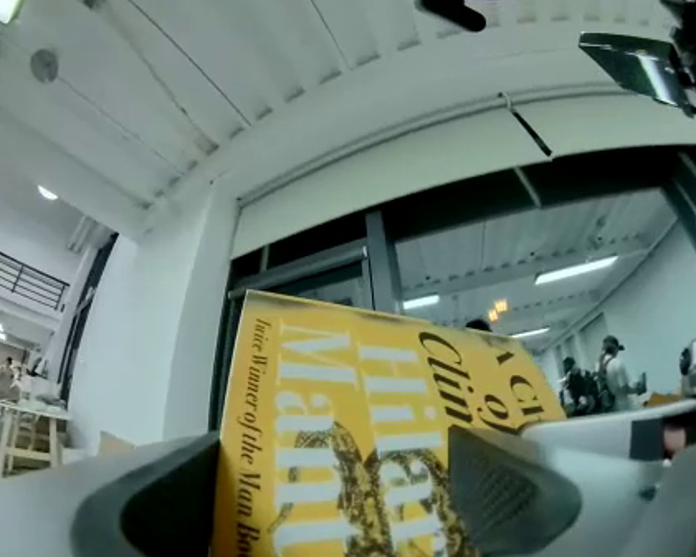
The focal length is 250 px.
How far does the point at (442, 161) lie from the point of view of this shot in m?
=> 1.063 m
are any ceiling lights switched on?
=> Yes, several of the lights are on.
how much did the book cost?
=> can't tell from the photo
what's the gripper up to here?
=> It looks like it's picking up or holding a yellow book between its jaws.
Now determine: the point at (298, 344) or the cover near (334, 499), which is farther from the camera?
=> the point at (298, 344)
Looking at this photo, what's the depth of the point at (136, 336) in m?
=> 1.185 m
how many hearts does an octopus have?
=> three
